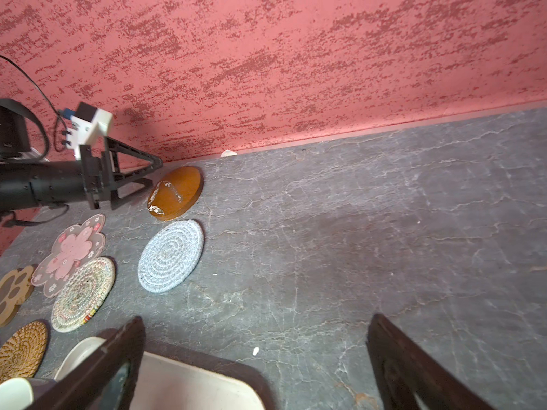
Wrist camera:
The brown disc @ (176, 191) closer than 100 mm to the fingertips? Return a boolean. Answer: false
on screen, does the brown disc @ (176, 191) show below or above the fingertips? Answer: above
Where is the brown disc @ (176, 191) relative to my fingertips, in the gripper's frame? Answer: 132 mm to the left / 87 mm down / 313 mm forward
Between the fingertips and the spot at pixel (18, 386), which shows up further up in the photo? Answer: the fingertips
